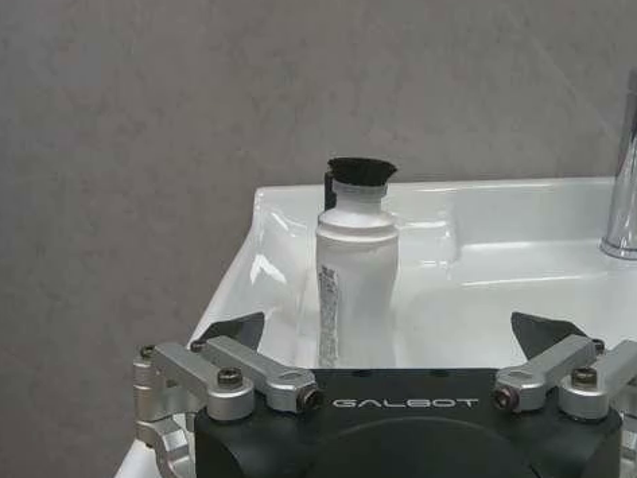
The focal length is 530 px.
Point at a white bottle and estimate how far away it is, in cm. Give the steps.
Position in the image: (357, 276)
Edge pixels: (317, 262), (397, 262)
Apparent size = 397 - 317 = 80 px
True size ≈ 3.9 cm
Depth = focal length × true size / apparent size = 530 × 3.9 / 80 = 25.8 cm
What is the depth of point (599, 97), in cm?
60.0
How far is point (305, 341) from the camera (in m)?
0.39
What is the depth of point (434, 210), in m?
0.58
